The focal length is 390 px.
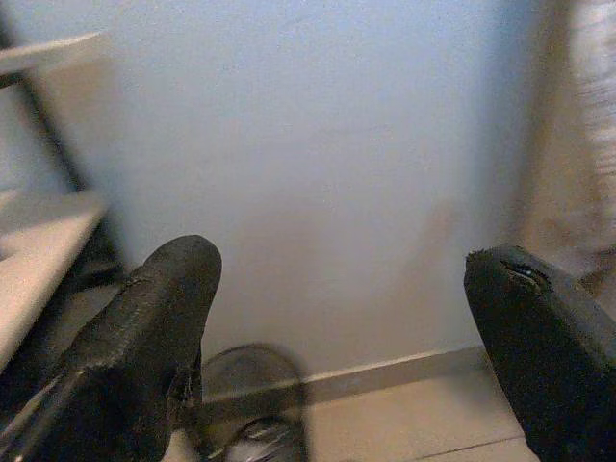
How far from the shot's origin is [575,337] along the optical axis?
63 mm

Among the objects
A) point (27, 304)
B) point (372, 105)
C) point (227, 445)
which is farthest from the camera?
point (227, 445)

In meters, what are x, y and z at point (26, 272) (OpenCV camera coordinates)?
(-0.279, 0.042, 0.382)

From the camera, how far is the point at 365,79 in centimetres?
53.6

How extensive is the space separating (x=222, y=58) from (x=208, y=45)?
0.022 metres

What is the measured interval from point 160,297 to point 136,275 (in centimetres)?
1.3

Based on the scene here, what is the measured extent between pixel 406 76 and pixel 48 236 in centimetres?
49.0

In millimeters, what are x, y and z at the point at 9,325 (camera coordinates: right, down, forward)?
(-261, 82, 337)

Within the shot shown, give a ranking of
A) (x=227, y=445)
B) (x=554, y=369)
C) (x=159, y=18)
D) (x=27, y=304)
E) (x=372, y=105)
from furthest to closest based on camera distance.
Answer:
(x=227, y=445) → (x=372, y=105) → (x=159, y=18) → (x=27, y=304) → (x=554, y=369)

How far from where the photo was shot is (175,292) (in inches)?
2.82

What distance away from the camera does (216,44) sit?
48.4 centimetres

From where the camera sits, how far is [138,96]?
49.9 cm

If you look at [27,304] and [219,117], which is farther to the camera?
[219,117]

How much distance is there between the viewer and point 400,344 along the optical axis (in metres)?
0.853

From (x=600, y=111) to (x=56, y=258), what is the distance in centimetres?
60.1

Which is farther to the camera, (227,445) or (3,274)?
(227,445)

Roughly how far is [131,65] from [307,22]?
0.223 meters

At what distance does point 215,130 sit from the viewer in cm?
54.3

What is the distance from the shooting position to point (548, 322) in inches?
2.71

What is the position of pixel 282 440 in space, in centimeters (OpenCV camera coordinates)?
(-5.8, 42.9, 79.7)

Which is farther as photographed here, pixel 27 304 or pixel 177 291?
pixel 27 304

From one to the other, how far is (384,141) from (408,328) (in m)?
0.428

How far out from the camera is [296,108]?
544 millimetres
